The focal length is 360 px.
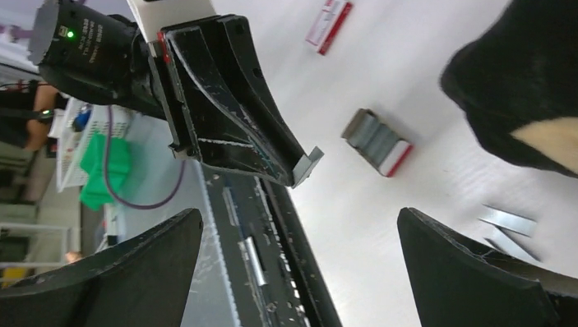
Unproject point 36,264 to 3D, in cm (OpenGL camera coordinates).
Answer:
(-285.3, -114.3, -406.5)

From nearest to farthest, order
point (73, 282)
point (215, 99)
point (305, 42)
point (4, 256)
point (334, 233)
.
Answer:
point (73, 282) → point (215, 99) → point (334, 233) → point (305, 42) → point (4, 256)

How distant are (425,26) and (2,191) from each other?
5.832 m

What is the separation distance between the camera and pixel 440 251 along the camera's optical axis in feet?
0.336

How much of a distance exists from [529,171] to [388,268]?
14.4 cm

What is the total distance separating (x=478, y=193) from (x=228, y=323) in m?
0.368

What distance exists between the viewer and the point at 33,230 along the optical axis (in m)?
4.353

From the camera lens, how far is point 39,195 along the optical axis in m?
4.890

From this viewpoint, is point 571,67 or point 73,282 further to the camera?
point 571,67

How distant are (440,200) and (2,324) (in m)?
0.303

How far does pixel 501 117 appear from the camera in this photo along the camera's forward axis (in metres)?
0.185

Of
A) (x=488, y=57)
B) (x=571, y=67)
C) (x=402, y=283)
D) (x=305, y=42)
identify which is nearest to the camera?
(x=571, y=67)

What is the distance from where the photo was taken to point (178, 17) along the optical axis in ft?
0.814

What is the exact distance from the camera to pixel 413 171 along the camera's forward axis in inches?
12.78

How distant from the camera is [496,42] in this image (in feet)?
0.551

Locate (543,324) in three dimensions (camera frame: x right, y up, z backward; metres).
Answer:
(0.044, -0.028, -0.058)

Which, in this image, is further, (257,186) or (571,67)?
(257,186)

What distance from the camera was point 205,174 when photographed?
60.7cm

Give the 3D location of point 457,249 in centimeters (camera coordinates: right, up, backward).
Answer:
(4.6, -2.3, -9.4)

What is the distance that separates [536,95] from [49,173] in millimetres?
6034

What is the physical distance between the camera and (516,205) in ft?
0.840

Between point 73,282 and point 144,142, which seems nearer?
point 73,282

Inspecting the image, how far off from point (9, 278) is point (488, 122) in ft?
16.328
